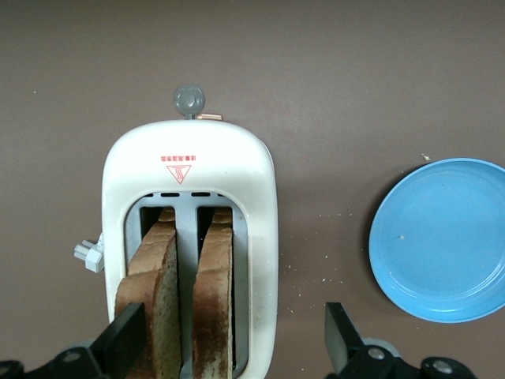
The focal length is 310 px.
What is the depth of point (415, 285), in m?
0.379
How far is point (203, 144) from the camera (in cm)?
20.9
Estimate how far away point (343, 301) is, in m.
0.392
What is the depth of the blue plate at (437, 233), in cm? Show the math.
Actual span ≈ 19.3 cm
Edge pixels: (437, 162), (437, 320)
Span in pixels = 320 − 162 = 158 px
Distance = focal length × actual span ÷ span in pixels = 310 × 19.3 ÷ 158 = 37.9 cm
